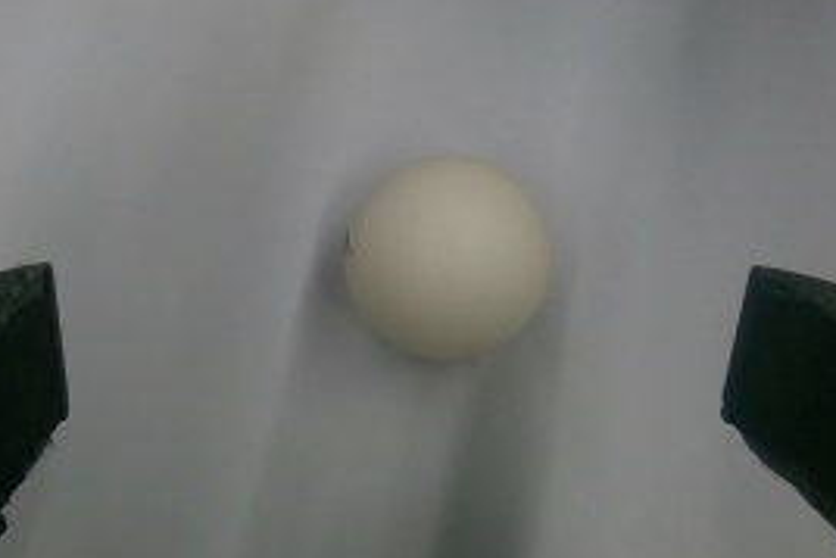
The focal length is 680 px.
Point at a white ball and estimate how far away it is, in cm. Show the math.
Location: (447, 257)
Opposite edges: (377, 330), (520, 187)
Size in pixels = sqrt((520 - 377)^2 + (330 - 187)^2) = 202 px
Real size ≈ 3.9 cm
Depth = focal length * real size / size in pixels = 680 * 3.9 / 202 = 13.1 cm
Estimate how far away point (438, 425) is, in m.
0.149
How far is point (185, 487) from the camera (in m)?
0.150
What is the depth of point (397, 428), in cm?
15.0
